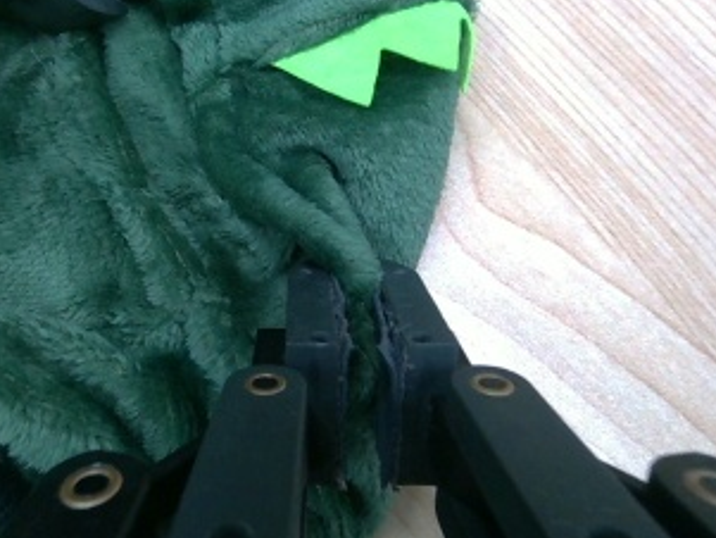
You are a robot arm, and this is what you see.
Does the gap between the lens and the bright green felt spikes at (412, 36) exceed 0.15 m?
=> no
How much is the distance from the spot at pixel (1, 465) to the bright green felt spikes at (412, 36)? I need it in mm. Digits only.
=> 93
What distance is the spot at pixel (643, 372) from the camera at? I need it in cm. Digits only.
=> 11.3
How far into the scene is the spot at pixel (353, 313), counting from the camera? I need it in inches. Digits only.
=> 3.4
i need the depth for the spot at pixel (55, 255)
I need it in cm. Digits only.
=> 7.7
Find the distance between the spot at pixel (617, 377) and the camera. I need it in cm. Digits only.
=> 11.3
